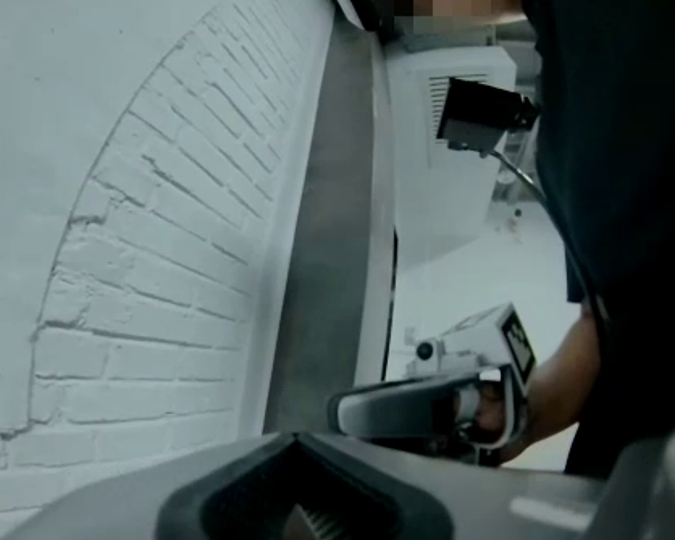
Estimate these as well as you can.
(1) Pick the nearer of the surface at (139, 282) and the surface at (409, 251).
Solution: The surface at (139, 282).
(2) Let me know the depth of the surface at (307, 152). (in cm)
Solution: 73.4 cm.
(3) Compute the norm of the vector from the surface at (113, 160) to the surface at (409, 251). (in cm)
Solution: 360.6 cm.
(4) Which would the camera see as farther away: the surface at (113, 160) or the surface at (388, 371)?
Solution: The surface at (388, 371).
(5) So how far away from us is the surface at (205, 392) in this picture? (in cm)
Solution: 36.6 cm.
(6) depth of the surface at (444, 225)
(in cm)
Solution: 301.9 cm.
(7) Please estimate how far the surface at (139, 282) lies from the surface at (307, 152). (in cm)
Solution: 62.4 cm.
